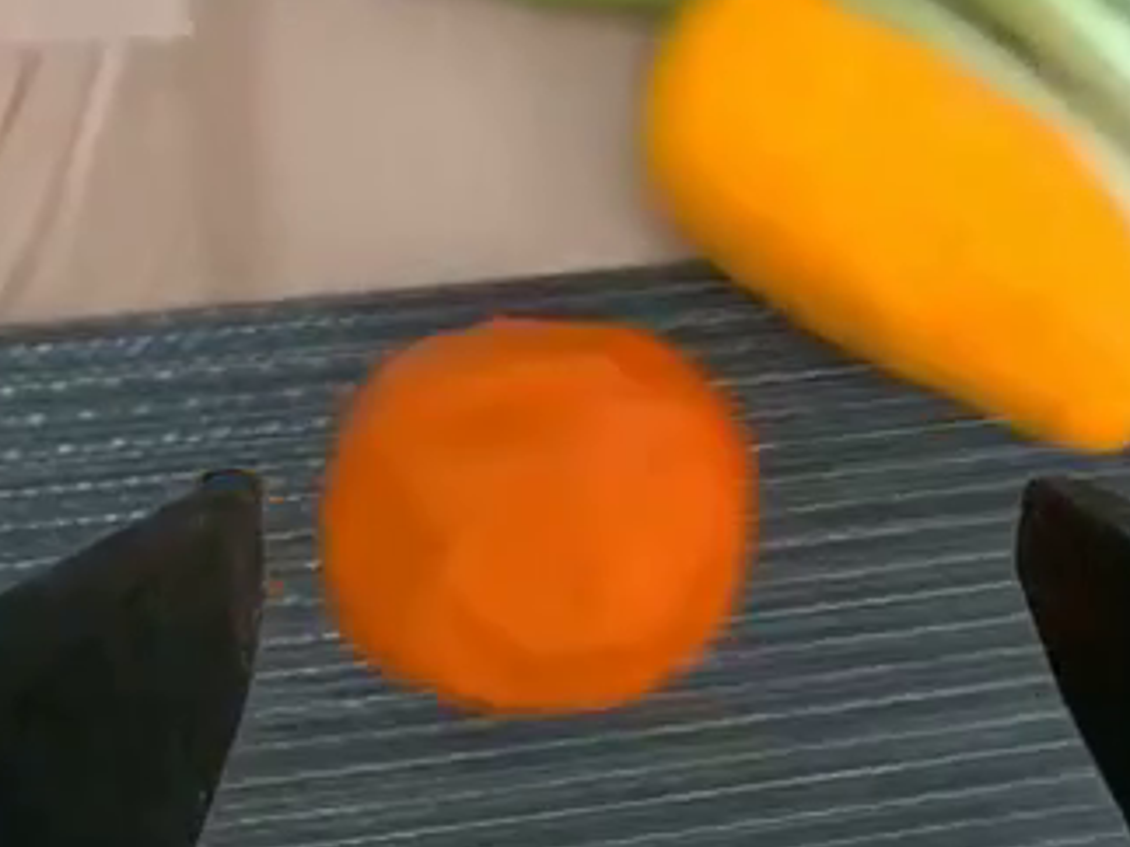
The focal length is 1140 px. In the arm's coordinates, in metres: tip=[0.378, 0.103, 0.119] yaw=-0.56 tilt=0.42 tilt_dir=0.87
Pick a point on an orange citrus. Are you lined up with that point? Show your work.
Orange citrus: at (537, 509)
Spot straight below the gripper: (592, 467)
Error right in the picture: about -0.009 m
Error up in the picture: about -0.007 m
Picture right, in the arm's axes = (cos(yaw), sin(yaw)) = (cos(-0.56), sin(-0.56)) = (0.847, -0.531)
Picture up, in the arm's axes = (-sin(yaw), cos(yaw)) = (0.531, 0.847)
Move = error right * picture right + error up * picture up = -0.009 * (0.847, -0.531) + (-0.007) * (0.531, 0.847) = (-0.011, -0.001) m
New position = tip + move = (0.378, 0.103) + (-0.011, -0.001) = (0.367, 0.102) m
Distance to move = sqrt((-0.011)^2 + (-0.001)^2) = 0.011 m
Lined up (within 0.02 m)? 0.011 < 0.02, so yes
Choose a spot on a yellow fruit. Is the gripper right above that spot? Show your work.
Yellow fruit: at (914, 211)
Spot straight below the gripper: (592, 467)
Error right in the picture: about 0.059 m
Error up in the picture: about 0.044 m
Picture right, in the arm's axes = (cos(yaw), sin(yaw)) = (cos(-0.56), sin(-0.56)) = (0.847, -0.531)
Picture up, in the arm's axes = (-sin(yaw), cos(yaw)) = (0.531, 0.847)
Move = error right * picture right + error up * picture up = 0.059 * (0.847, -0.531) + 0.044 * (0.531, 0.847) = (0.073, 0.006) m
New position = tip + move = (0.378, 0.103) + (0.073, 0.006) = (0.451, 0.109) m
Distance to move = sqrt(0.073^2 + 0.006^2) = 0.073 m
Lined up (within 0.02 m)? 0.073 >= 0.02, so no
